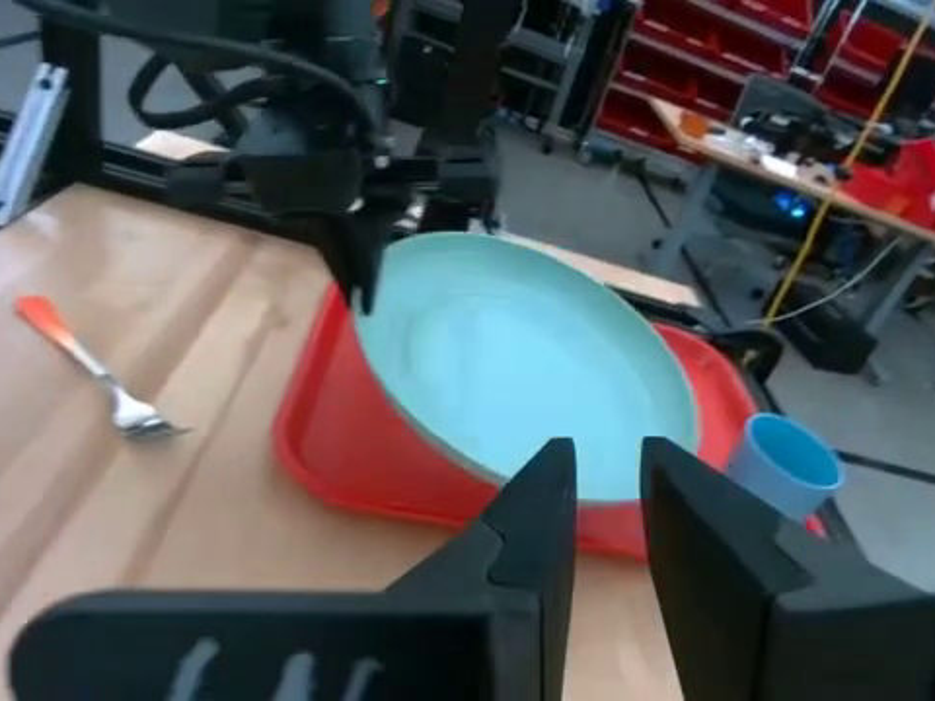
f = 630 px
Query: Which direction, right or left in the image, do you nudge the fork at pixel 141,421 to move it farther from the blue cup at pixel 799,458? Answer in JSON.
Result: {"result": "left"}
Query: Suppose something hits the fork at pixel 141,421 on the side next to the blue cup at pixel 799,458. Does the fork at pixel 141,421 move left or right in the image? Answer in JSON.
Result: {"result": "left"}
